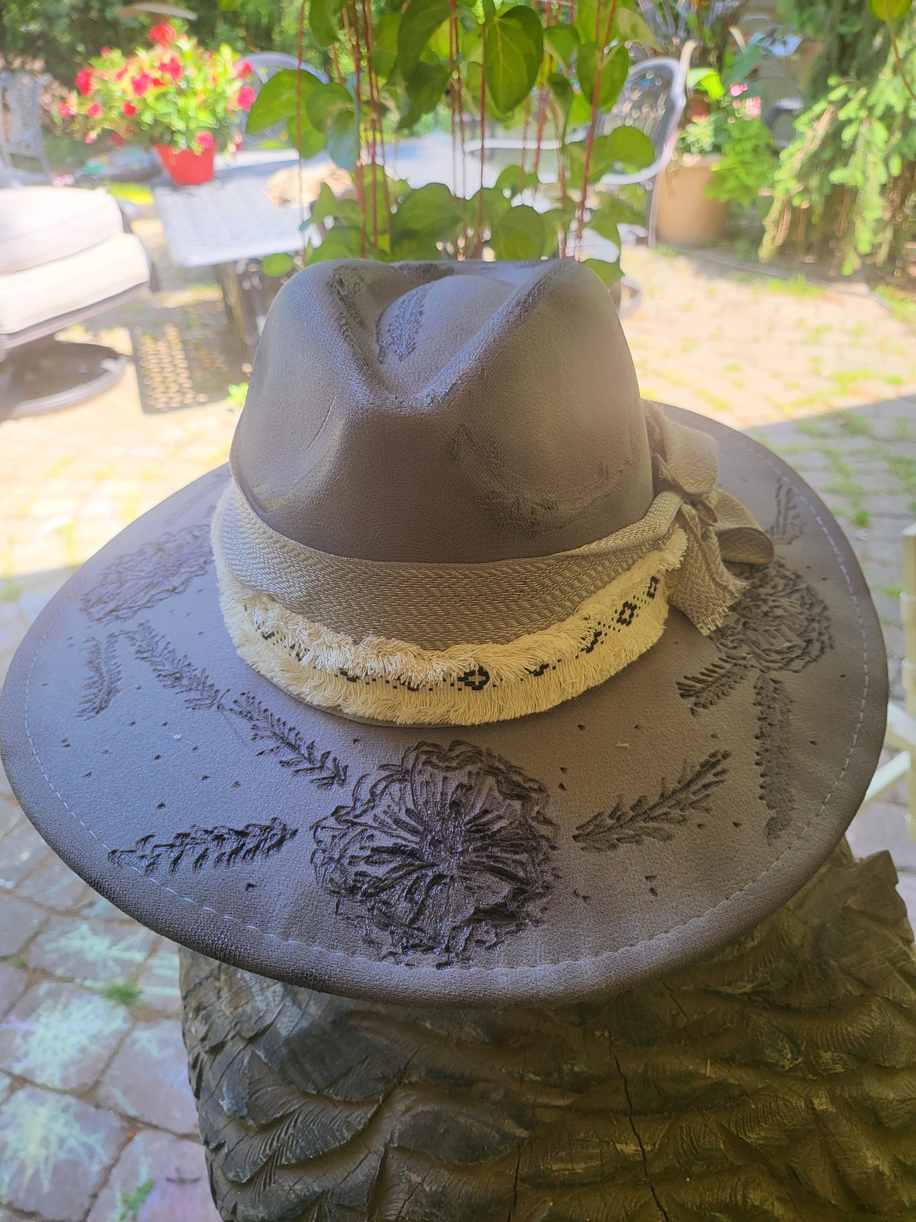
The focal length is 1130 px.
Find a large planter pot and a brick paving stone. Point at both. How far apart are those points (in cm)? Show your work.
Large planter pot: pixel (689, 203), depth: about 378.2 cm
Brick paving stone: pixel (92, 951), depth: about 146.8 cm
Offset across the image: about 219.0 cm
Depth offset = 378.2 - 146.8 = 231.4 cm
Distance = sqrt(offset across the image^2 + depth offset^2) = sqrt(219.0^2 + 231.4^2) = 318.6 cm
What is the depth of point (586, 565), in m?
0.83
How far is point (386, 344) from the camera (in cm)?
85.0
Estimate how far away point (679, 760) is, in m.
0.83
